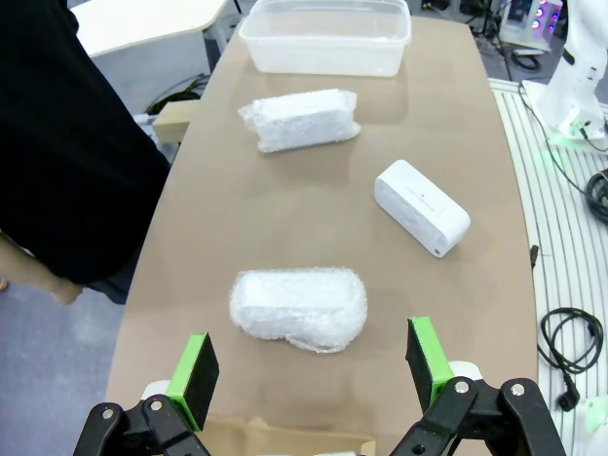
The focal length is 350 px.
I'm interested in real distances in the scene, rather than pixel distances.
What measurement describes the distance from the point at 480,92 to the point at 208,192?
22.14 inches

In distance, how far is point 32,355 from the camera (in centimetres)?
140.8

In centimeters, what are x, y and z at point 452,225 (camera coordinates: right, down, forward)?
(18.6, -0.4, 41.9)

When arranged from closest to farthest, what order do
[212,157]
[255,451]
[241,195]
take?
[255,451]
[241,195]
[212,157]

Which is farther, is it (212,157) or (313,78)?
(313,78)

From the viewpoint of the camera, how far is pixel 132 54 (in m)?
2.378

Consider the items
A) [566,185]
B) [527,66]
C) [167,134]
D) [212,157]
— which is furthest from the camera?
[527,66]

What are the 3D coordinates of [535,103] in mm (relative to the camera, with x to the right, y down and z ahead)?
(609, -332, 757)

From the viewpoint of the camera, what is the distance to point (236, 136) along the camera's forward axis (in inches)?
24.26

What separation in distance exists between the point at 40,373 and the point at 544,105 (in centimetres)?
233.2

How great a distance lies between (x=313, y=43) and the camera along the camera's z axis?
0.588 m

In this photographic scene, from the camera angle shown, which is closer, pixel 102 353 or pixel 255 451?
pixel 255 451

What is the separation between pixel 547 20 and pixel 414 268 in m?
2.774

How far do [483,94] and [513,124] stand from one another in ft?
0.658

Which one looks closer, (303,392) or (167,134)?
(303,392)

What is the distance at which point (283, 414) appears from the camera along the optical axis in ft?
1.305

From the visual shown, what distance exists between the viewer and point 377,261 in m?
0.481

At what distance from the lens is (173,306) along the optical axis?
1.570 feet

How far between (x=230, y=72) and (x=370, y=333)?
23.59 inches

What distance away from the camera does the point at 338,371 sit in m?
0.418

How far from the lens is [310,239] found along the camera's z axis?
507mm

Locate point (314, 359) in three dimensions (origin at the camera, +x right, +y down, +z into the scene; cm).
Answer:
(1.3, 16.6, 42.9)

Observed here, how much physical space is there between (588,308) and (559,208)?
22.9 cm
